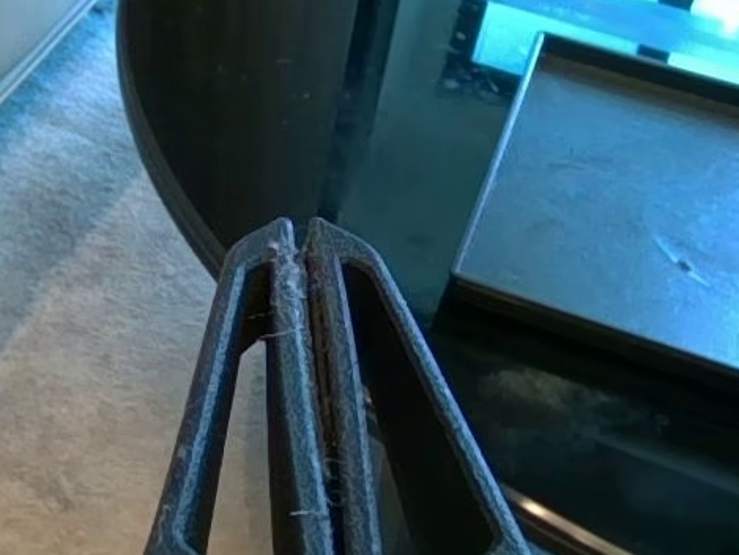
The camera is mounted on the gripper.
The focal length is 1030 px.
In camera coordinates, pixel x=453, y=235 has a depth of 562 millimetres.
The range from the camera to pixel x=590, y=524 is 446 millimetres.
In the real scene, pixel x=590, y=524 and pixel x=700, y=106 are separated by 327 millimetres, point to point.
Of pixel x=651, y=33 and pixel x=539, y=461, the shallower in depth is pixel x=539, y=461.
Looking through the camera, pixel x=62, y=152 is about 1208 millimetres away.
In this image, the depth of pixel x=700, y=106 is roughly 673 millimetres.
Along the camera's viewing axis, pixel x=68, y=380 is 986 millimetres out.
